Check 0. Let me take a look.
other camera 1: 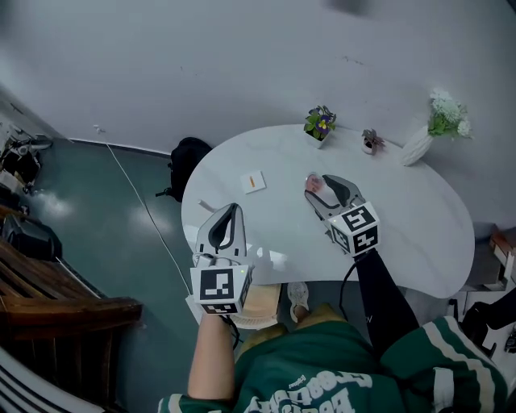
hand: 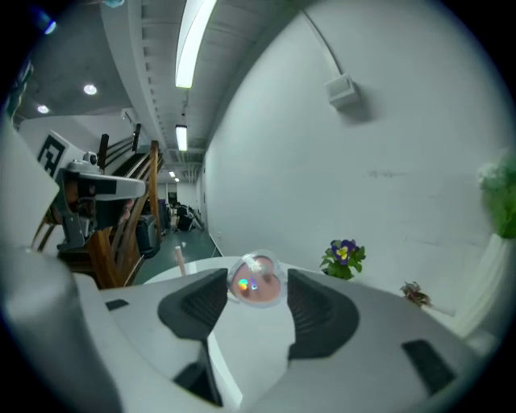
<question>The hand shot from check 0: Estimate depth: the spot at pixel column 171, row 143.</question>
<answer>approximately 2.76 metres</answer>
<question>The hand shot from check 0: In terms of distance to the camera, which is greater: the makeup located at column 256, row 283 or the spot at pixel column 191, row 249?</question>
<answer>the spot at pixel column 191, row 249</answer>
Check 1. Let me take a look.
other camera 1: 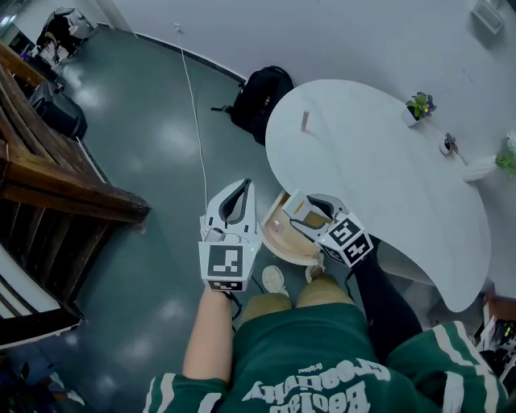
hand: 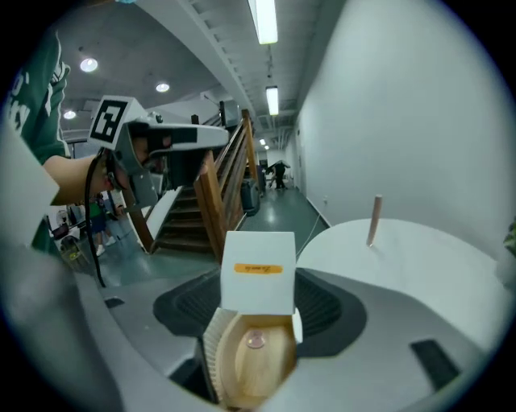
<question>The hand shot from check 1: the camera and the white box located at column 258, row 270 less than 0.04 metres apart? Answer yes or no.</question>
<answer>no</answer>
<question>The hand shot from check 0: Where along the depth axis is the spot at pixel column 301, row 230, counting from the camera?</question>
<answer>approximately 0.49 metres</answer>
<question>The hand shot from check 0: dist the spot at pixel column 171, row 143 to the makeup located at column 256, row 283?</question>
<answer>approximately 4.08 metres</answer>
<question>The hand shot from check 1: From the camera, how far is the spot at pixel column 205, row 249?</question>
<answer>approximately 1.41 metres</answer>
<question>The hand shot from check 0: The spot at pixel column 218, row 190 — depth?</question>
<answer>approximately 1.76 metres</answer>
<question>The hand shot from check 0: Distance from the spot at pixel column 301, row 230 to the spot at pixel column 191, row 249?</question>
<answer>approximately 2.41 metres</answer>
